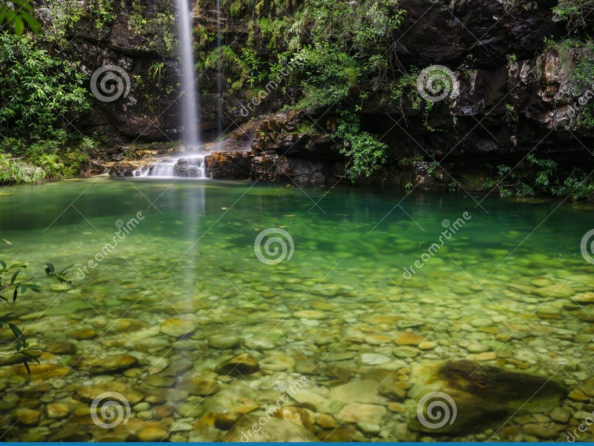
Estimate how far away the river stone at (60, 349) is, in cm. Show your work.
Opposite edges: (47, 349), (77, 348)
Actual size ≈ 20.0 cm
Size in pixels = √((77 - 47)² + (349 - 348)²) = 30 px
Focal length ≈ 490 px
Distance from the camera = focal length · actual size / size in pixels = 490 · 20.0 / 30 = 326.7 cm
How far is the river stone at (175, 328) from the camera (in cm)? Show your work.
Opposite edges: (160, 326), (195, 330)
Actual size ≈ 26.0 cm
Size in pixels = √((195 - 160)² + (330 - 326)²) = 35 px
Distance from the camera = focal length · actual size / size in pixels = 490 · 26.0 / 35 = 364.0 cm
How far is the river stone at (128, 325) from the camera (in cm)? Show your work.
Opposite edges: (112, 327), (144, 323)
Actual size ≈ 24.4 cm
Size in pixels = √((144 - 112)² + (327 - 323)²) = 32 px
Distance from the camera = focal length · actual size / size in pixels = 490 · 24.4 / 32 = 373.6 cm
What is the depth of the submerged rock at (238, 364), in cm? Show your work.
Opposite edges: (217, 372), (256, 359)
Actual size ≈ 26.0 cm
Size in pixels = √((256 - 217)² + (372 - 359)²) = 41 px
Distance from the camera = focal length · actual size / size in pixels = 490 · 26.0 / 41 = 310.7 cm
